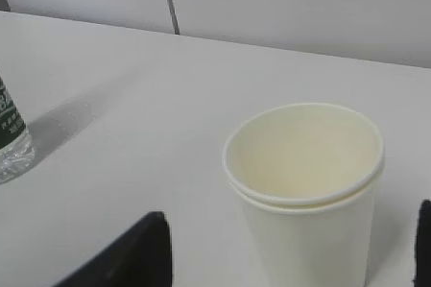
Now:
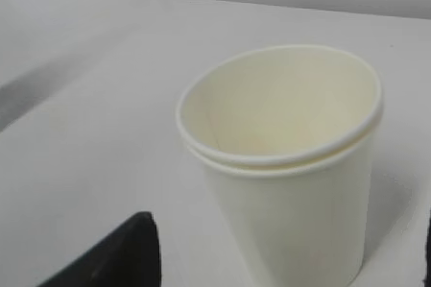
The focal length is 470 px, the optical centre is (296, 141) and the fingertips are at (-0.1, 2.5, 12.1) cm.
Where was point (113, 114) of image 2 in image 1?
[140, 149]
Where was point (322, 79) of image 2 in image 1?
[334, 132]
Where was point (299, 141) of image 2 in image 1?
[313, 182]
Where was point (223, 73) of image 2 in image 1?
[256, 124]
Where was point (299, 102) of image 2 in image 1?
[315, 150]
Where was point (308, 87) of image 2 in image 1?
[322, 138]
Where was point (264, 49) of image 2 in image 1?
[289, 105]
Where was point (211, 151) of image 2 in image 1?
[251, 190]
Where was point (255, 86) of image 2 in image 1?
[280, 136]
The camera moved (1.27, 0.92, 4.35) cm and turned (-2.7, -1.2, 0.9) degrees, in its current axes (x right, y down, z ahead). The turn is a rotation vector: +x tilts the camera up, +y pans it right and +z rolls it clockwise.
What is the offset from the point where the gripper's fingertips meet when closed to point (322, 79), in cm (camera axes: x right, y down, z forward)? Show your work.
Match in image 1: (334, 132)
Lens distortion: small
Without the rotation = (334, 132) rotated by (2.7, 1.2, -0.9) degrees = (344, 109)
Disparity in y = 109 - 79 = 30 px
Pixels from centre = 109 - 141 = -32 px
Depth = (focal length * move down - pixels from centre * move ahead) / disparity = (470 * 0.92 - (-32) * 4.35) / 30 = (432.4 - (-139.2)) / 30 = 571.6 / 30 = 19.1 cm
Right of the camera = (x - centre x) * depth / focal length = (322 - 296) * 19.1 / 470 = 1.1 cm
Down from the camera = (y - centre y) * depth / focal length = (79 - 141) * 19.1 / 470 = -2.5 cm
From the fingertips = (right, down, depth) - fingertips = (1.1, -2.5, 19.1) - (-0.1, 2.5, 12.1) = (1.2, -5.0, 7.0) cm
Would closing now pinch that exact spot? no
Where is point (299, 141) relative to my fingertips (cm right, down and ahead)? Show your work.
Match in image 1: (313, 182)
Lens distortion: small
Without the rotation = (313, 182) rotated by (2.7, 1.2, -0.9) degrees = (323, 159)
Disparity in x = 323 - 299 = 24 px
Pixels from centre = 323 - 296 = 27 px
Depth = (focal length * move right - pixels from centre * move ahead) / disparity = (470 * 1.27 - 27 * 4.35) / 24 = (596.9 - 117.45) / 24 = 479.45 / 24 = 20.0 cm
Right of the camera = (x - centre x) * depth / focal length = (299 - 296) * 20.0 / 470 = 0.1 cm
Down from the camera = (y - centre y) * depth / focal length = (141 - 141) * 20.0 / 470 = 0.0 cm
From the fingertips = (right, down, depth) - fingertips = (0.1, 0.0, 20.0) - (-0.1, 2.5, 12.1) = (0.2, -2.5, 7.9) cm
Would closing now pinch that exact spot? no
